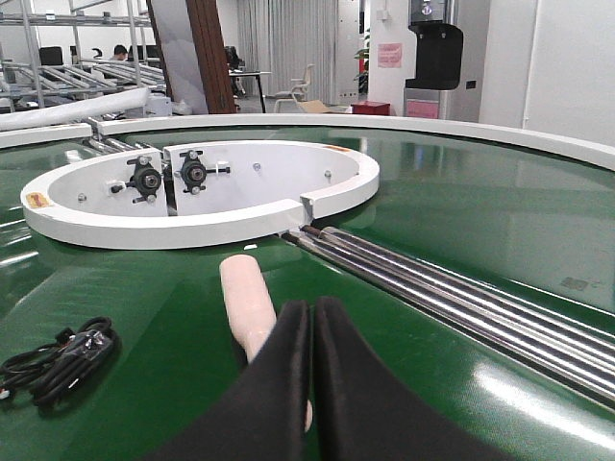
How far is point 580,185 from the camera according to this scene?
899 millimetres

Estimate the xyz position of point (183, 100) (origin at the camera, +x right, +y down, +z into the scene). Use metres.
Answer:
(-0.600, -0.542, 2.269)

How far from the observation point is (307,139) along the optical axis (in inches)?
56.57

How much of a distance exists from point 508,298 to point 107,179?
0.81 m

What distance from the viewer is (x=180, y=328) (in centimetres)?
46.3

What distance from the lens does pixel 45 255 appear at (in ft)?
2.06

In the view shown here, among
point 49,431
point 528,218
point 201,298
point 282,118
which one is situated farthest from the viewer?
point 282,118

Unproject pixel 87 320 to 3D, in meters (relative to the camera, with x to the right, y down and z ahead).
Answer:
(-0.222, 0.107, 0.480)

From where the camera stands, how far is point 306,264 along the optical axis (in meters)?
0.60

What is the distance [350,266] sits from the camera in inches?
23.11

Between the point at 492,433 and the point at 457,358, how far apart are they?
3.30 inches

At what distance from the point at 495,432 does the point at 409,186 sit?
2.070 feet

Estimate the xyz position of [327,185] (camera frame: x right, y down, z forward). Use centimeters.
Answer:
(4.1, -6.5, 109.2)

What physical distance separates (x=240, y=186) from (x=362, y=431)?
1.13 m

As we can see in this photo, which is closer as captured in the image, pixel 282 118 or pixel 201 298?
pixel 201 298

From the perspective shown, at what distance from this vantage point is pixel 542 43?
3.09m

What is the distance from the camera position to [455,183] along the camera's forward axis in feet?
3.07

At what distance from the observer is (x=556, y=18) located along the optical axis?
2.99 meters

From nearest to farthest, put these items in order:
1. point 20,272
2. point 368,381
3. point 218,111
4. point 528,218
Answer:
1. point 368,381
2. point 20,272
3. point 528,218
4. point 218,111

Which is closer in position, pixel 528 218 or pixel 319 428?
pixel 319 428

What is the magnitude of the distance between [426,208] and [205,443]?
0.76 meters

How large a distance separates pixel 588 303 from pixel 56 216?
2.181 ft

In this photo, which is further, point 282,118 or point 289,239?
point 282,118
